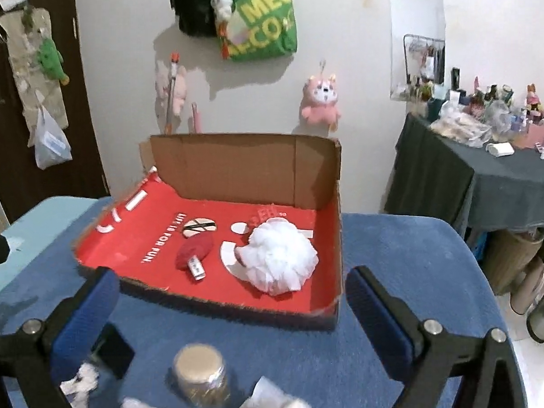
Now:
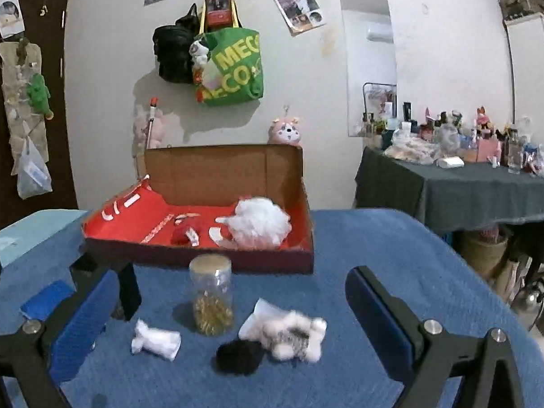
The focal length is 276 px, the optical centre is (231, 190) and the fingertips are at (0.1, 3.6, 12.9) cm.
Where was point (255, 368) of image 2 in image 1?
out of view
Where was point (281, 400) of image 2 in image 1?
out of view
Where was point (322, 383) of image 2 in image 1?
out of view
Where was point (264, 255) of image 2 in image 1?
[278, 315]
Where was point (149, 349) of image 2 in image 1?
out of view
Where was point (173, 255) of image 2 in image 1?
[172, 298]
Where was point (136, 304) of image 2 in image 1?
[128, 360]
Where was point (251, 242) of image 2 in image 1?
[264, 285]
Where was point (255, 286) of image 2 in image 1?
[264, 346]
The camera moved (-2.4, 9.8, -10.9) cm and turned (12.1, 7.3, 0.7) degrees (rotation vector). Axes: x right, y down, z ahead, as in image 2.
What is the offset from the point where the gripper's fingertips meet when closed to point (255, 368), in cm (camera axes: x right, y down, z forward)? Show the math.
Match in image 1: out of view, so can't triangulate
Depth by eye ~ 19.9 cm
Right of the camera ~ 2.0 cm
Down from the camera ~ 15.2 cm
Offset = (right, down, depth) - fingertips = (2.0, 15.2, 19.9) - (0.1, 3.6, 12.9) = (1.9, 11.6, 7.0) cm
Would the fingertips close on that exact spot? no
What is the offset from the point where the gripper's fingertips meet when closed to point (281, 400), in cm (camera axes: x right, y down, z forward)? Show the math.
Match in image 1: out of view, so can't triangulate
Depth by eye ~ 17.1 cm
Right of the camera ~ 4.0 cm
Down from the camera ~ 16.9 cm
Offset = (right, down, depth) - fingertips = (4.0, 16.9, 17.1) - (0.1, 3.6, 12.9) = (3.9, 13.3, 4.2) cm
Would the fingertips close on that exact spot? no
